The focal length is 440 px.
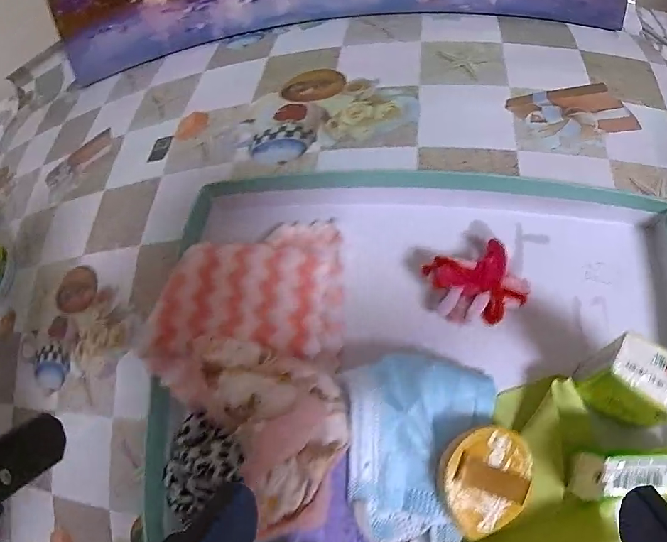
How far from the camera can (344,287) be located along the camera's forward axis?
25.0 cm

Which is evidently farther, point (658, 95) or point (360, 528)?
point (658, 95)

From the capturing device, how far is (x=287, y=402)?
0.171 m

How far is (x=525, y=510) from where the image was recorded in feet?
0.565

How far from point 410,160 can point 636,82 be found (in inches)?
8.35

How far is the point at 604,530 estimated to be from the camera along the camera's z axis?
142mm

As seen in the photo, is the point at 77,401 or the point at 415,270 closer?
the point at 415,270

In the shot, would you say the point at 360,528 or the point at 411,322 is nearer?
the point at 360,528

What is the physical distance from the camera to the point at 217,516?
0.279 feet

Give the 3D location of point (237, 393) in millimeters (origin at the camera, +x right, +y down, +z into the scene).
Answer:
(-41, 49, 175)

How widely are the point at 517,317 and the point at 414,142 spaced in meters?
0.139

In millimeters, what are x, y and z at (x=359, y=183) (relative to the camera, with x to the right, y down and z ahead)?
(14, -52, 257)

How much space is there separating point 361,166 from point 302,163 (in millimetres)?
42

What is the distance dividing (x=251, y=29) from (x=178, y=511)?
41.5 cm

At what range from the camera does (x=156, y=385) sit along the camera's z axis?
0.745 feet

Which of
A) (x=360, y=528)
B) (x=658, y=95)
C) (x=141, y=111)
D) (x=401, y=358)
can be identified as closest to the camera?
(x=360, y=528)

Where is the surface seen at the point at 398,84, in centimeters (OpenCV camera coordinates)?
(4.2, -14.6, 31.5)

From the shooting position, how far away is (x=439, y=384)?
0.194 metres

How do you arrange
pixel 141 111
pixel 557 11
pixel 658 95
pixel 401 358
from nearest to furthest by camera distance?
pixel 401 358, pixel 658 95, pixel 557 11, pixel 141 111

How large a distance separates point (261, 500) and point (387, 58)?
326mm

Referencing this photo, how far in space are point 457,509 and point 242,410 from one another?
3.97 inches

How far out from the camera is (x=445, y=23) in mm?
342

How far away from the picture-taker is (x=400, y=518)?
0.582 ft
